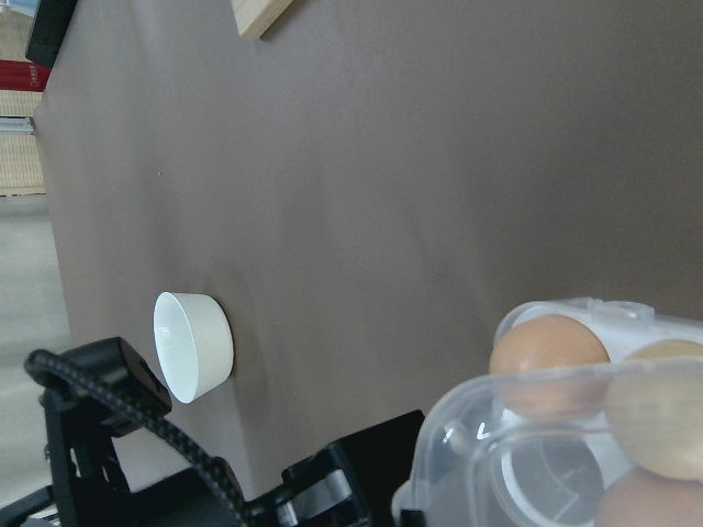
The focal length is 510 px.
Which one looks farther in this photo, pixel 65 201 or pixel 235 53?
pixel 65 201

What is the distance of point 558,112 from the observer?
0.756 feet

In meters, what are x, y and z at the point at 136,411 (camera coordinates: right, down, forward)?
(-0.074, 0.051, 0.175)

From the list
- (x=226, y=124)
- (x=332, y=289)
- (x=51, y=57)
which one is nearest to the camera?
(x=332, y=289)

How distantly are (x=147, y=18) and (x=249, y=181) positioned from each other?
0.942 feet

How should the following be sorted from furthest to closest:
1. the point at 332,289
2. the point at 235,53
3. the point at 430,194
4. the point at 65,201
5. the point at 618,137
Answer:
1. the point at 65,201
2. the point at 235,53
3. the point at 332,289
4. the point at 430,194
5. the point at 618,137

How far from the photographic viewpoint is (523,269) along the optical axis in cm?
25.6

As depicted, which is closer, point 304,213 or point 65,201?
point 304,213

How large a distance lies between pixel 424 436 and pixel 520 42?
0.185 meters

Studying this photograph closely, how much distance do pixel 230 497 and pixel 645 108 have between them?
0.216 metres

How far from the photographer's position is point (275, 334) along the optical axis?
461 millimetres

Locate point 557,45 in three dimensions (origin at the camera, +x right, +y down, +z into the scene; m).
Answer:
(0.091, -0.097, 0.226)

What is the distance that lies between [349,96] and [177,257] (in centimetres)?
36.9

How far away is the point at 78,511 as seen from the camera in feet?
0.618

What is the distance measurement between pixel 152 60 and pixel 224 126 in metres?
0.198

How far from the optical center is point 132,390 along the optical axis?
0.212m

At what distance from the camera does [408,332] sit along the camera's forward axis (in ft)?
1.070

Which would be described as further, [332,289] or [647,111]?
[332,289]

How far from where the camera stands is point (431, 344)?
312mm

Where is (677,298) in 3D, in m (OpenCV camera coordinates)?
(0.130, 0.015, 0.203)

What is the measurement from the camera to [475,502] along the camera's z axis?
0.632 ft

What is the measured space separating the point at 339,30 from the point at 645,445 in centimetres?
29.2

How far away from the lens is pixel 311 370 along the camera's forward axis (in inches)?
16.59
